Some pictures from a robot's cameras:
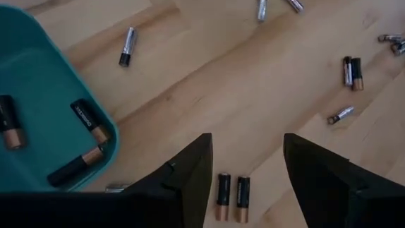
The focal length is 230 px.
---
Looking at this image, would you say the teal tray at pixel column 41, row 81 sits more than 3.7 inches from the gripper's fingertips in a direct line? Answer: Yes
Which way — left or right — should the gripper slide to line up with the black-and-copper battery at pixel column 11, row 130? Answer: left
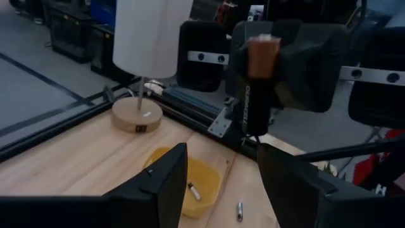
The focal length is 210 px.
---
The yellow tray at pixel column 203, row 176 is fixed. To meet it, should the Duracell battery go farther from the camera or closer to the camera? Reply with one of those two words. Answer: farther
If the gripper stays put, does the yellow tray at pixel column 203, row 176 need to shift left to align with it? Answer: No
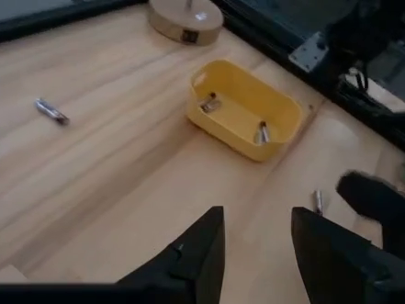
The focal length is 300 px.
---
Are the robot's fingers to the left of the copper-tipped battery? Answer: No
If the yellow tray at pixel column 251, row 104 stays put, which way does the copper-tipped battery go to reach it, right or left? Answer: right
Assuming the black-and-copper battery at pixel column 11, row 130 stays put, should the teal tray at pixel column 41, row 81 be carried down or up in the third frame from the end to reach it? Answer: down
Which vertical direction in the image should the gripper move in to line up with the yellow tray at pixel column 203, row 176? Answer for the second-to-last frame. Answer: down
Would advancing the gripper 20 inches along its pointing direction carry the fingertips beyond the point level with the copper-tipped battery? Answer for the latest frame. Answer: Yes
